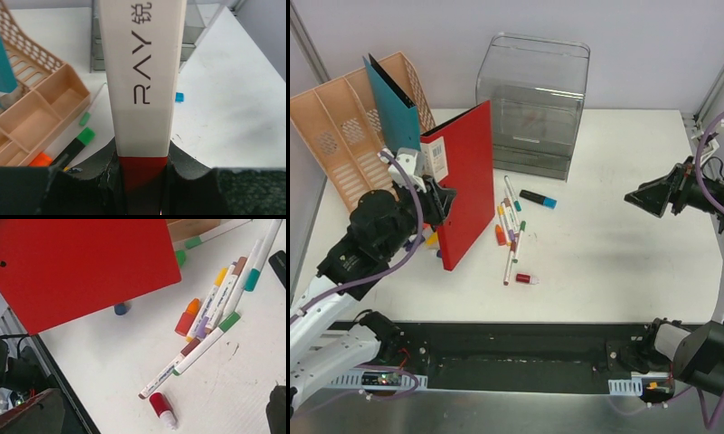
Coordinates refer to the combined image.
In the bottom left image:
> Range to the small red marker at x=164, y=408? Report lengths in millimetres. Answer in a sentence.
Relative to the camera, the small red marker at x=164, y=408 sits at a depth of 476 millimeters.
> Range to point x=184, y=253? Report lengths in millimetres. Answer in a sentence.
Relative to the camera, point x=184, y=253 sits at a depth of 603 millimeters.
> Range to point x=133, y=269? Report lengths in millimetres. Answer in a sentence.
Relative to the camera, point x=133, y=269 sits at a depth of 474 millimeters.
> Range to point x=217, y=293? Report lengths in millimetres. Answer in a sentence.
Relative to the camera, point x=217, y=293 sits at a depth of 516 millimeters.
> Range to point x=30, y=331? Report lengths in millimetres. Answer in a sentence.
Relative to the camera, point x=30, y=331 sits at a depth of 512 millimeters.
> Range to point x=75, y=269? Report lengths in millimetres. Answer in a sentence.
Relative to the camera, point x=75, y=269 sits at a depth of 465 millimeters.
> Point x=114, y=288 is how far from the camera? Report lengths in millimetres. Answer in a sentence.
In camera coordinates, point x=114, y=288 has a depth of 488 millimeters.
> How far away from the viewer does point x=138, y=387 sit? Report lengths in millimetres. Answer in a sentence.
The depth at point x=138, y=387 is 544 millimeters.
